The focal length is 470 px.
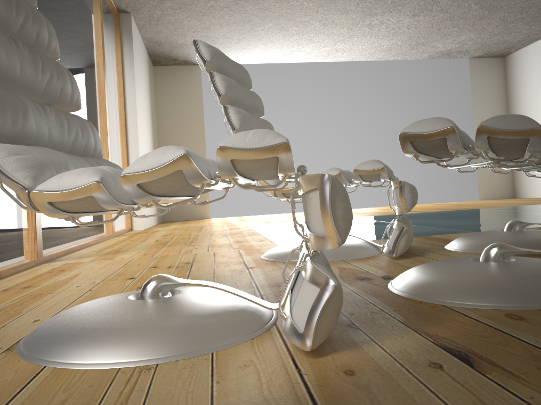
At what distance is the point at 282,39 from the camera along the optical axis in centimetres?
648

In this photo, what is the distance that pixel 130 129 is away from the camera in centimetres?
527

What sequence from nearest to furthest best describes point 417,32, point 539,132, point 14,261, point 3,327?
1. point 539,132
2. point 3,327
3. point 14,261
4. point 417,32

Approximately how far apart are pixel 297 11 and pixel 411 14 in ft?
4.83

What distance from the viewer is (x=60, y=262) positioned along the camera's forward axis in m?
2.48

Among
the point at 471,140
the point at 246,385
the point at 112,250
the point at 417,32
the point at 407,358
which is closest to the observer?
the point at 246,385

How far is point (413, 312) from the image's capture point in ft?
3.36

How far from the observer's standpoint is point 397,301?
44.6 inches

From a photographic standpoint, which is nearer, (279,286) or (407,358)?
(407,358)

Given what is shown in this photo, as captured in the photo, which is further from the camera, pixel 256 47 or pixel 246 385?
pixel 256 47

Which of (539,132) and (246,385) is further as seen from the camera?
(539,132)

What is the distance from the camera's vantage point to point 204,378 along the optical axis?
2.37ft

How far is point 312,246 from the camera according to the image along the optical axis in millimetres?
827

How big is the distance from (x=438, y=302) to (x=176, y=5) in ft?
16.2

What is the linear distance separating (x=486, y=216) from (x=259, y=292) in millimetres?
3106

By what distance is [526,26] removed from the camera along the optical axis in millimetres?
6577

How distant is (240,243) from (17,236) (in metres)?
1.21

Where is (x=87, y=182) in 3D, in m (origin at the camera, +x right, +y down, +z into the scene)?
(-0.31, -0.03, 0.79)

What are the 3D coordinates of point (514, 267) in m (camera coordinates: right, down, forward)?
(0.59, 0.16, 1.15)

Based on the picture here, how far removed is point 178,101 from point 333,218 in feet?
23.0

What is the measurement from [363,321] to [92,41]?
12.4 ft

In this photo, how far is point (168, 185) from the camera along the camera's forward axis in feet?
2.71

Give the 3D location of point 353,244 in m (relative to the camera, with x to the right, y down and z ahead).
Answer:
(0.35, 0.18, 2.02)
